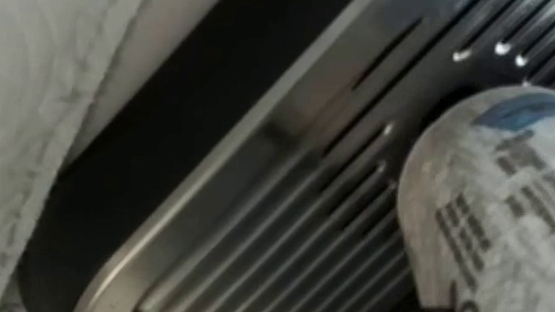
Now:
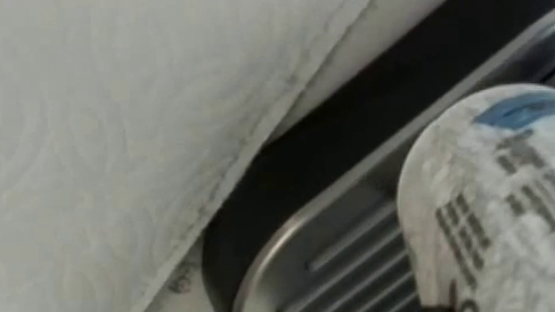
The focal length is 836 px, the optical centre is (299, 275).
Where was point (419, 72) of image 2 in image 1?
[227, 70]
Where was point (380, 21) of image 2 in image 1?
[169, 4]
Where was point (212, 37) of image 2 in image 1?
out of view
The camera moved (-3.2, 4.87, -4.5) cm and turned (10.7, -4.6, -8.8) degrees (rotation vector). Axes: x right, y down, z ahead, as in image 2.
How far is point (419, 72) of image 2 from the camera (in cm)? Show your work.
In image 1: (227, 70)
Lens distortion: small
With the camera's turn undone = (227, 70) rotated by (-10.7, 4.6, 8.8) degrees = (315, 227)
Parallax in y = 227 - 72 = 155 px
Pixels from centre = 227 - 275 = -48 px
Depth = (focal length · move down - pixels from centre · move ahead) / parallax = (836 · 4.87 - (-48) · (-4.5)) / 155 = (4071.32 - 216) / 155 = 3855.32 / 155 = 24.9 cm
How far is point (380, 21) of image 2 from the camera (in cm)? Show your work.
In image 1: (169, 4)
Lens distortion: small
With the camera's turn undone = (169, 4) rotated by (-10.7, 4.6, 8.8) degrees = (270, 159)
Parallax in y = 159 - 21 = 138 px
Pixels from centre = 159 - 275 = -116 px
Depth = (focal length · move down - pixels from centre · move ahead) / parallax = (836 · 4.87 - (-116) · (-4.5)) / 138 = (4071.32 - 522) / 138 = 3549.32 / 138 = 25.7 cm
